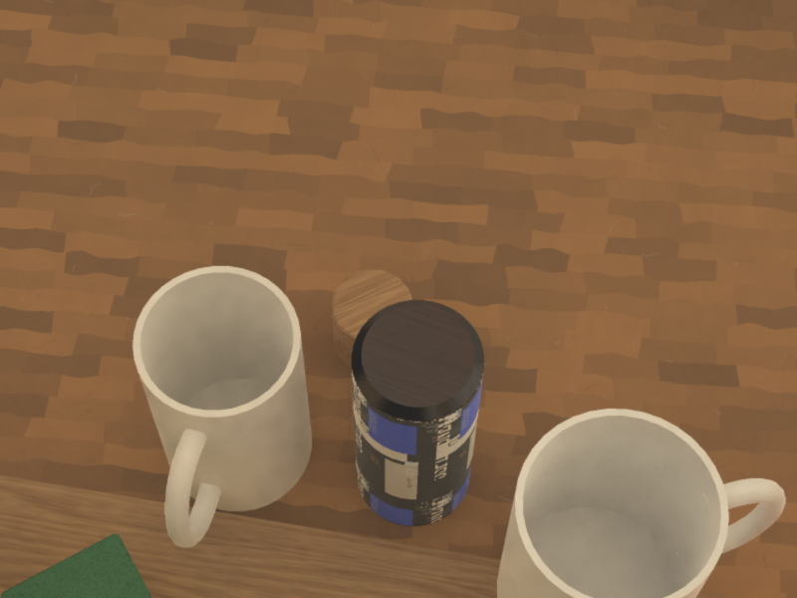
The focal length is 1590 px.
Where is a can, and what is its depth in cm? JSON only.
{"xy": [415, 410], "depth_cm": 62.0}
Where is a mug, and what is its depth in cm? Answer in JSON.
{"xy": [624, 512], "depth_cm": 73.0}
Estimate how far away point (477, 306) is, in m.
0.790
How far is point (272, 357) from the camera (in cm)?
73.3
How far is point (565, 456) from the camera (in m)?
0.669
